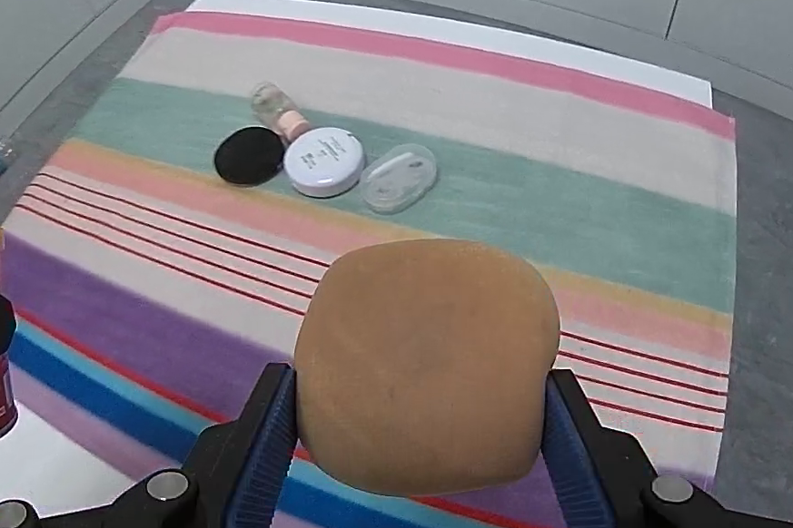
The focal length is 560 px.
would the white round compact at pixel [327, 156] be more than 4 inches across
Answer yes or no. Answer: No
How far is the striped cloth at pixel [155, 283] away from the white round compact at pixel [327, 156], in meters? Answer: 0.151 meters
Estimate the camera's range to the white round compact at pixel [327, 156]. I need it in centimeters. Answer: 39.1 centimeters
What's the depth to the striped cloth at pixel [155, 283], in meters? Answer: 0.357 meters
